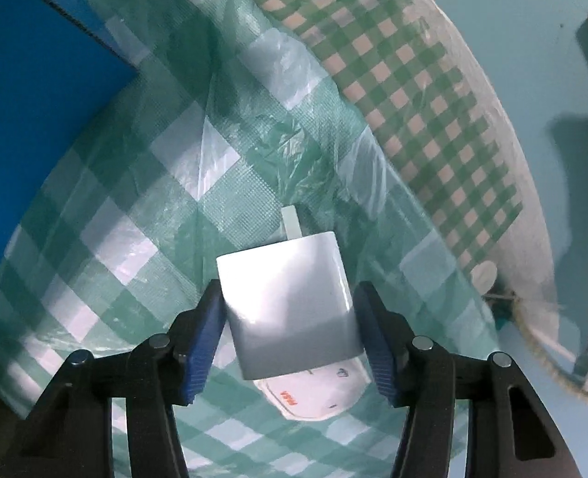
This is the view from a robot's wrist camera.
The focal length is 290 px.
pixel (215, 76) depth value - 10.6 centimeters
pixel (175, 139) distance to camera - 11.2 centimeters
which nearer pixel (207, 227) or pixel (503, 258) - pixel (207, 227)
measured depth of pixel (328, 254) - 10.6 centimeters
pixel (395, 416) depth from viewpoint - 18.7 centimeters
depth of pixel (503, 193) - 52.4 centimeters
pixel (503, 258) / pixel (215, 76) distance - 105.1 centimeters
